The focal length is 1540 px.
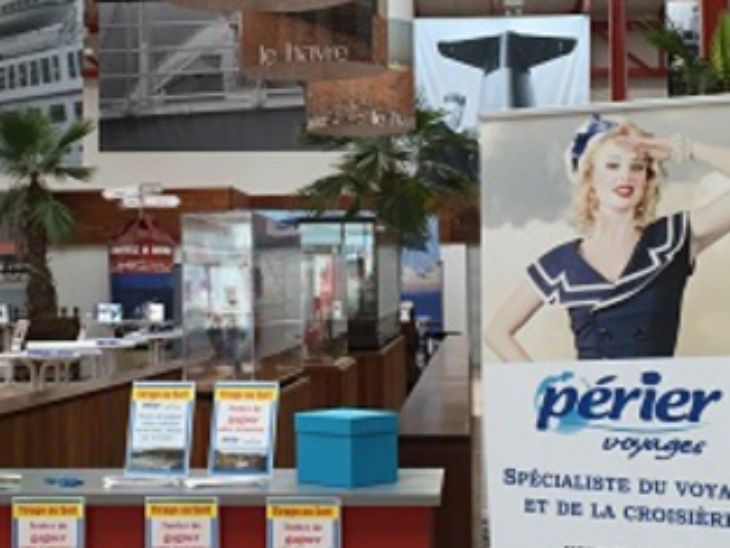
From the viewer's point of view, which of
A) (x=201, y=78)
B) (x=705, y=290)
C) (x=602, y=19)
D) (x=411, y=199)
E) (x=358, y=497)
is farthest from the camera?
(x=602, y=19)

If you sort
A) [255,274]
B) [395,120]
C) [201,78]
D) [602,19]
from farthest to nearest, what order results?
[602,19] → [201,78] → [255,274] → [395,120]

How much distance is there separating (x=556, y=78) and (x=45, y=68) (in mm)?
6821

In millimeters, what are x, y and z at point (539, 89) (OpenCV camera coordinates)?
(2337, -2465, 20658)

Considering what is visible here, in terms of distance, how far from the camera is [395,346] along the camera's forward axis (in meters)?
13.5

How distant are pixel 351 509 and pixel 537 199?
3.39 feet

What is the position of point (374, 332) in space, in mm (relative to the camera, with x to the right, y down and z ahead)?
(74, 471, 12511)

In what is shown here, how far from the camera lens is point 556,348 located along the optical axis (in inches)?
113

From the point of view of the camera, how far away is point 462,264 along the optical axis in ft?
84.2

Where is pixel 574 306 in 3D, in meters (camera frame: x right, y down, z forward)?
(0.39, 0.06, 2.88)

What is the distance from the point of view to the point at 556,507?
112 inches

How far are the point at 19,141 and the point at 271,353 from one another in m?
12.9

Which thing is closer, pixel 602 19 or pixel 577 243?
pixel 577 243

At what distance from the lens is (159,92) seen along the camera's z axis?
1887 centimetres

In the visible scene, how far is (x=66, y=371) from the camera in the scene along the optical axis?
55.4ft

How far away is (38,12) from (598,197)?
1614cm

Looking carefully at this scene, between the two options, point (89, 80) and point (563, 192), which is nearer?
point (563, 192)

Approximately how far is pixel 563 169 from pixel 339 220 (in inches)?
390

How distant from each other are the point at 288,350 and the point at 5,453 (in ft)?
11.2

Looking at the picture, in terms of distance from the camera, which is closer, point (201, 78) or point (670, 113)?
point (670, 113)

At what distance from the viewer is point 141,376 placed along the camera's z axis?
8236 mm

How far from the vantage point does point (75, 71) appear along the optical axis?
1838 cm

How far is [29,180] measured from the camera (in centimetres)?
2146
